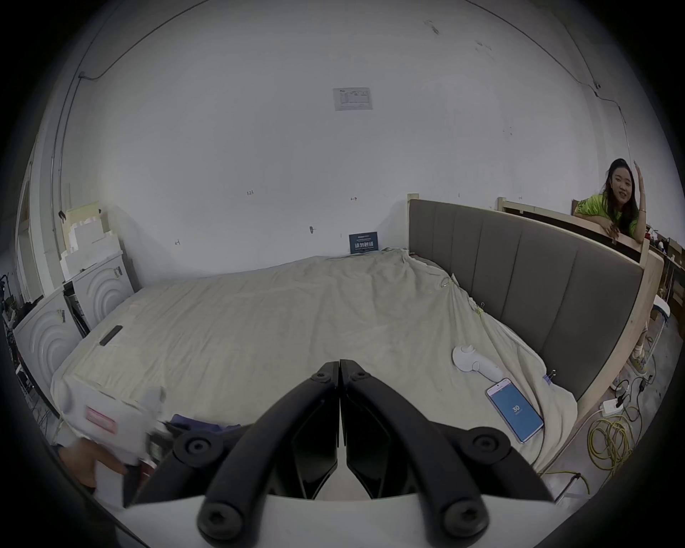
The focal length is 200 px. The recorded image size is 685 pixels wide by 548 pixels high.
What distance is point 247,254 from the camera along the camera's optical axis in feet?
4.01

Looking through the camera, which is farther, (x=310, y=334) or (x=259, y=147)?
(x=259, y=147)

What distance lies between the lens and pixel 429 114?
3.205 ft

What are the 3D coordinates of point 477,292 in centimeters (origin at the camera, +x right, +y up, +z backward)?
(43.4, -5.6, -55.9)

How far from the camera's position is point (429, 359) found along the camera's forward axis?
0.43 m

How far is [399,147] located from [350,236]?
0.65 m

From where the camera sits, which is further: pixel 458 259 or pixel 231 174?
pixel 231 174

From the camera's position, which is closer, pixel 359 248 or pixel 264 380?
pixel 264 380

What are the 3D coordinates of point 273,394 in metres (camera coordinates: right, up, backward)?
(-0.156, -0.269, -0.387)

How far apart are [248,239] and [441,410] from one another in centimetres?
127.8

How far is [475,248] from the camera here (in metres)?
0.56

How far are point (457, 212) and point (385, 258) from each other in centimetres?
47.6

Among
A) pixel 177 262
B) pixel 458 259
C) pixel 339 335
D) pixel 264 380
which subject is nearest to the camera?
pixel 264 380

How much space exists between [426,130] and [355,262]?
3.245ft

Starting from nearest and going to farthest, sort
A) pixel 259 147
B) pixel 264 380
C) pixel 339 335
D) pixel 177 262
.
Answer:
pixel 264 380, pixel 339 335, pixel 259 147, pixel 177 262

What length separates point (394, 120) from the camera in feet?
3.25

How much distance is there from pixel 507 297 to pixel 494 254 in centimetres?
12.6

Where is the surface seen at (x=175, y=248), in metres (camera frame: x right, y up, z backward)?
(-1.211, 0.189, -1.137)

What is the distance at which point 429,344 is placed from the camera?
465mm

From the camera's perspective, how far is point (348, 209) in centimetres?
118.8

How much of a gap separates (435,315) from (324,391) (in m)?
0.56

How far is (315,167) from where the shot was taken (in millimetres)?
1074

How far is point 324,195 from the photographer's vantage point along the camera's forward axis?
1.14 metres
